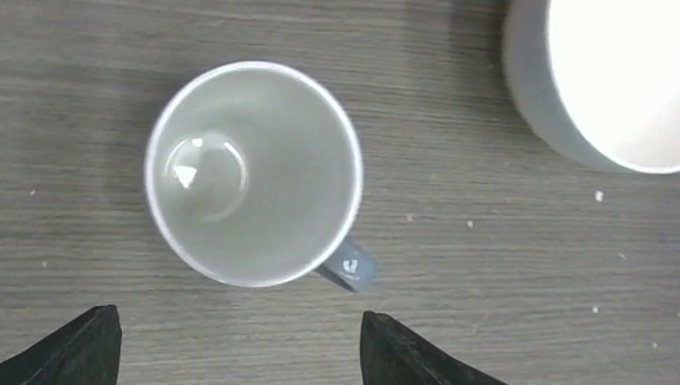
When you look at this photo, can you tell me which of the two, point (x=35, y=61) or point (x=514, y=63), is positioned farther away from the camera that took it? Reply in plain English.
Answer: Point (x=514, y=63) is further.
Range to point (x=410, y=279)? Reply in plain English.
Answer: Close to 30.3 centimeters.
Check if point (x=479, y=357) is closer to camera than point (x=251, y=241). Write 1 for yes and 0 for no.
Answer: 0
